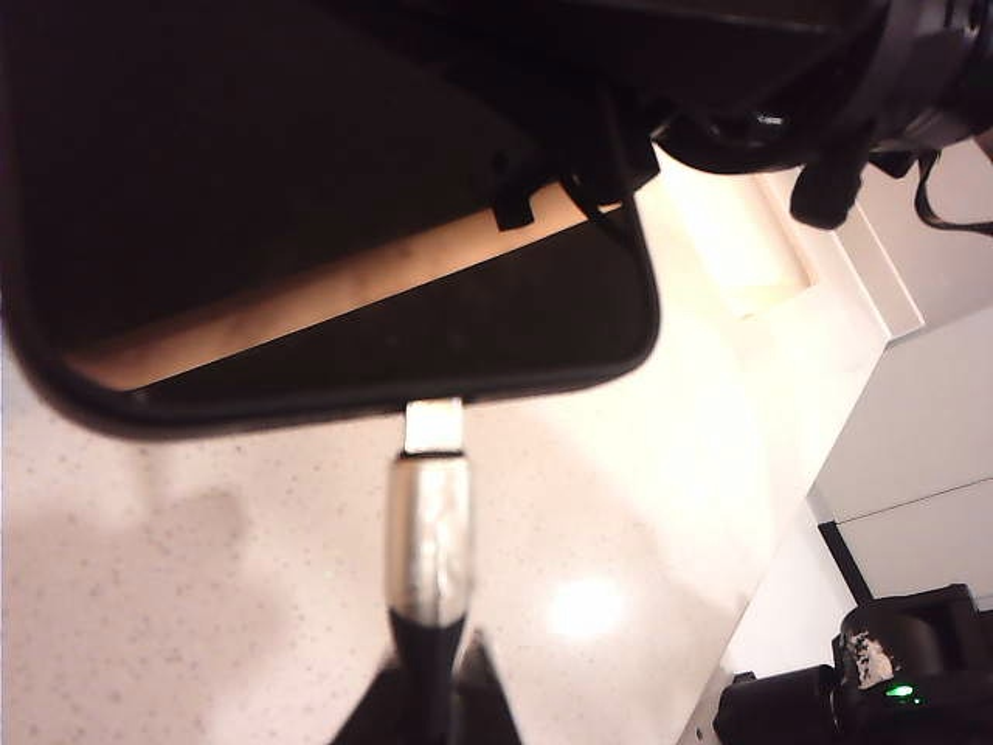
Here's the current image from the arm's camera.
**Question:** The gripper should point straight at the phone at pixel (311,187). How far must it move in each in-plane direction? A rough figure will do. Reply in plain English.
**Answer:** You point straight at the phone at pixel (311,187) after moving 1 inch left and 2 inches up.

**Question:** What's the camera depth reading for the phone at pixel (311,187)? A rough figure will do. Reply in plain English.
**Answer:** The depth at the phone at pixel (311,187) is 3 inches.

